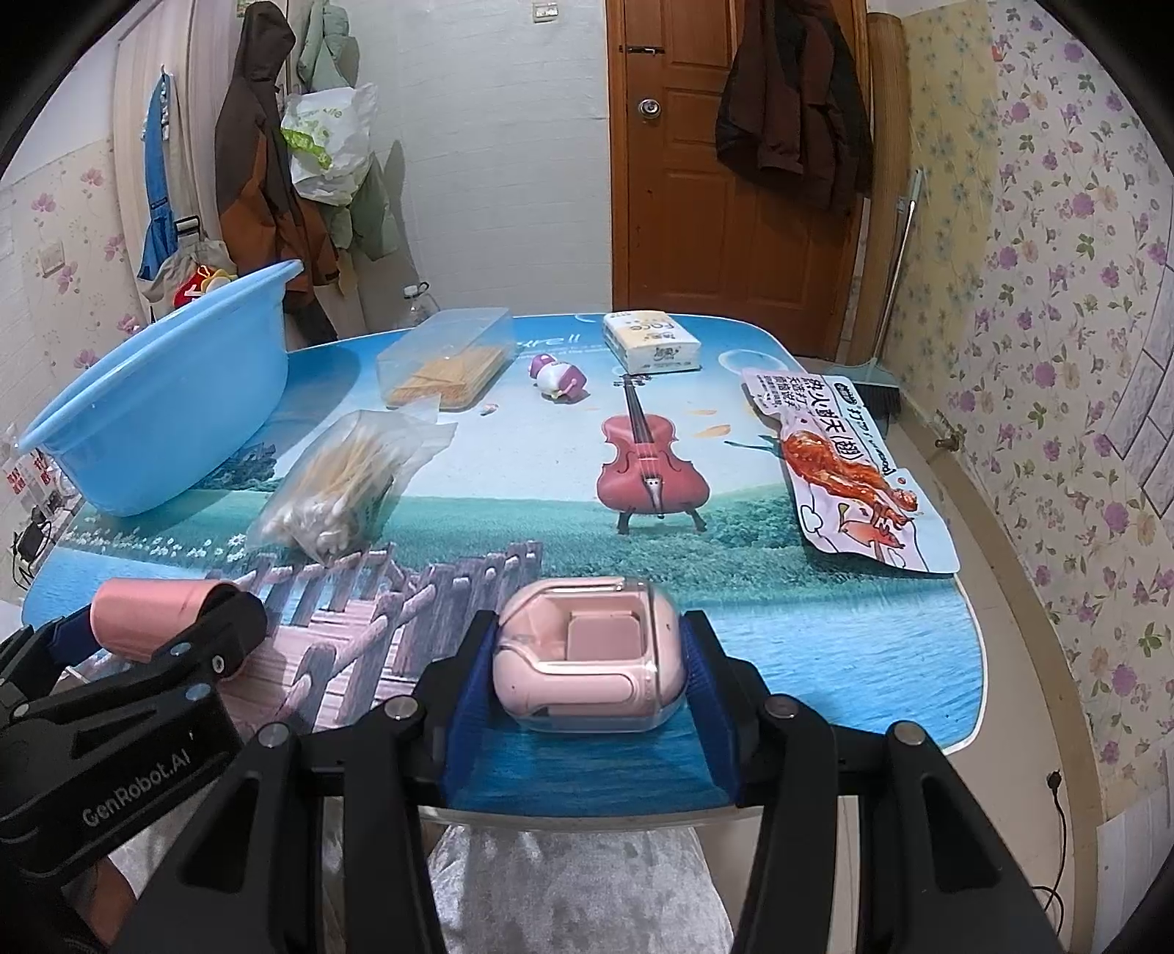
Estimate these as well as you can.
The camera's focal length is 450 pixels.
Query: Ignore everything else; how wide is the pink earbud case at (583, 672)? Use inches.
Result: 1.7 in.
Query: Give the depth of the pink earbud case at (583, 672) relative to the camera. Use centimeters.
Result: 9.5 cm.
